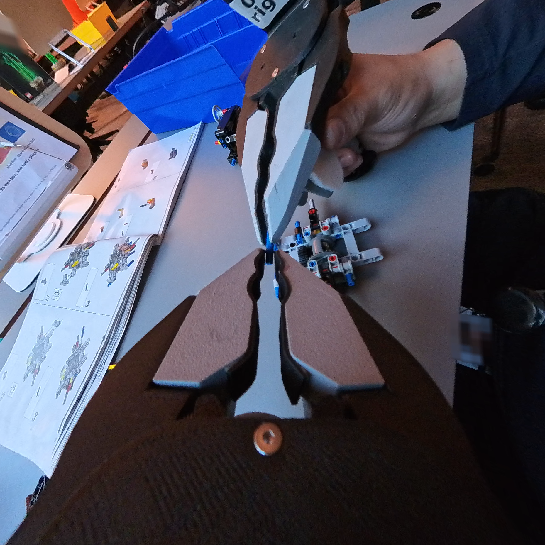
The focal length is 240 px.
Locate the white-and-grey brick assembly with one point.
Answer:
(330, 251)

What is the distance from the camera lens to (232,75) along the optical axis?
33.8 cm

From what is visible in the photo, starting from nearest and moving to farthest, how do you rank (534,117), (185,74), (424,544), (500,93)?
(424,544) < (500,93) < (185,74) < (534,117)

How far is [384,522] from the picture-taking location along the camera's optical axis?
1.56 inches

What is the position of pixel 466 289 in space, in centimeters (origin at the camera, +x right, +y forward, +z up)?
(21.8, 26.7, -2.0)

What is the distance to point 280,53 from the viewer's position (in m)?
0.158

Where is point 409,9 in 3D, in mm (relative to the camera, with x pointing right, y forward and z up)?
(199, 349, 381)

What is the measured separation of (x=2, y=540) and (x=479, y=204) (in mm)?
610

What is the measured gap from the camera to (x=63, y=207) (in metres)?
0.526

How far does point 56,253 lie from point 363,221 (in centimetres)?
44.4

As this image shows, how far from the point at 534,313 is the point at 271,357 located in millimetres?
174

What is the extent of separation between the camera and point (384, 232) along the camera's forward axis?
0.676ft

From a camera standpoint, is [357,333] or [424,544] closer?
[424,544]

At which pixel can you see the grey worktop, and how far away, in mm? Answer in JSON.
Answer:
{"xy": [400, 205], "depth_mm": 212}

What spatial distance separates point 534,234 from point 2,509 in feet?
1.977

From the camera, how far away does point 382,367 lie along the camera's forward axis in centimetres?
6.9

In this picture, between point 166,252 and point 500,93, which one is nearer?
point 500,93

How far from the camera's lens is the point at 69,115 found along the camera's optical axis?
147.6cm

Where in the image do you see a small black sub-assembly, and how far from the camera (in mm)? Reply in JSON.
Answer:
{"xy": [228, 129], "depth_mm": 309}

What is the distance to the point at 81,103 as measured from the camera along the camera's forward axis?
1.527 m
